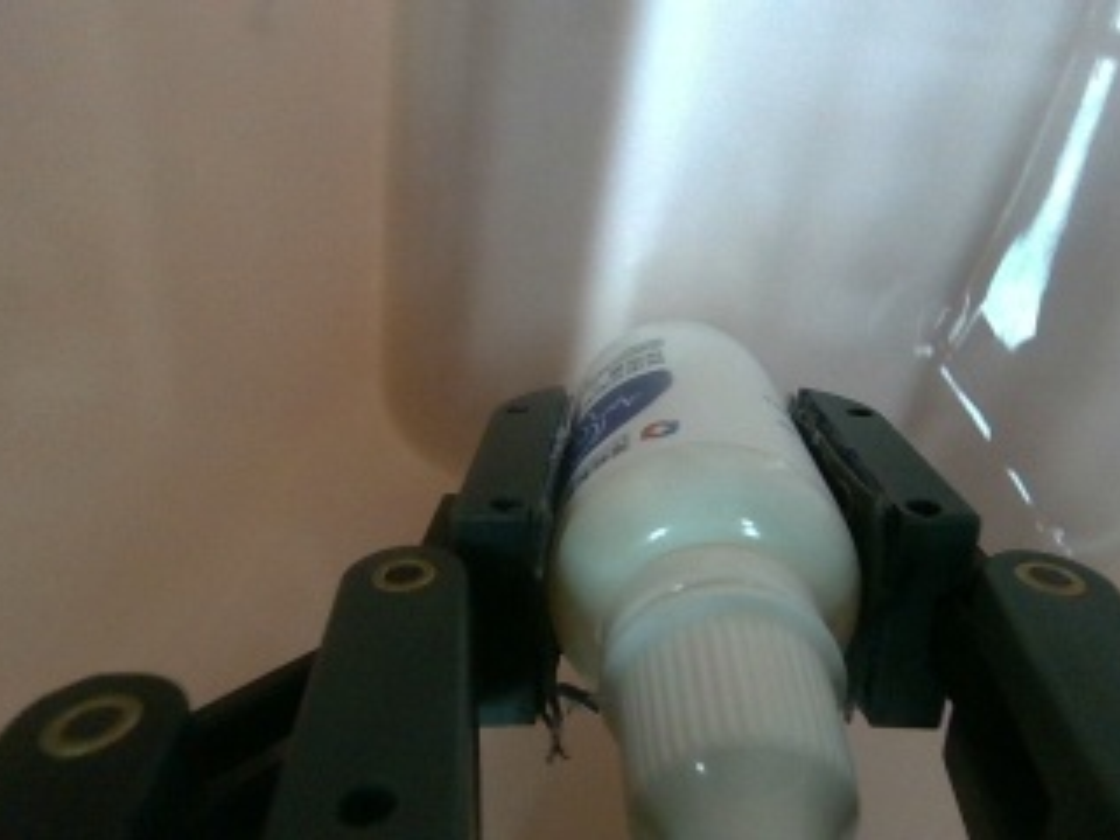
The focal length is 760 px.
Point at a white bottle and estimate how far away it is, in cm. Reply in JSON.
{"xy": [705, 565], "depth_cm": 7.0}
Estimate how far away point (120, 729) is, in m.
0.06
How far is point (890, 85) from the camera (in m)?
0.11
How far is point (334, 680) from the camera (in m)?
0.06
